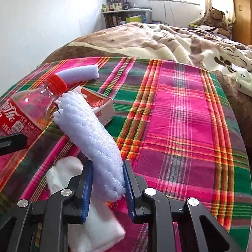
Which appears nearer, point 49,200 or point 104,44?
point 49,200

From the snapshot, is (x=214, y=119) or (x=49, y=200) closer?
(x=49, y=200)

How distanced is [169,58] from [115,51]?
0.755 feet

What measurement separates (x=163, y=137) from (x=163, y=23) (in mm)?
2579

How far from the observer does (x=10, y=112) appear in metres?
0.116

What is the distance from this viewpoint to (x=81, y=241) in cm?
8.2

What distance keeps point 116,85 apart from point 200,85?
0.174m

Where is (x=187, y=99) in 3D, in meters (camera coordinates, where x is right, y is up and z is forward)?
(0.105, 0.045, 0.228)

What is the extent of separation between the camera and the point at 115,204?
4.81 inches

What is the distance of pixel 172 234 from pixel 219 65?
664 millimetres

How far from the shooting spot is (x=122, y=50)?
0.568 metres

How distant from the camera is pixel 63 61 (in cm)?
40.0

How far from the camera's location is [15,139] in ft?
0.359

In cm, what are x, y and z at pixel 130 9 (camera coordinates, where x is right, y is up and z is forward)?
(14.3, 176.6, 167.6)

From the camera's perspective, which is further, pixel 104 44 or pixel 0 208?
pixel 104 44

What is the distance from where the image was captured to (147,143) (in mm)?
171

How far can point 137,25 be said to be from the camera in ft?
3.778
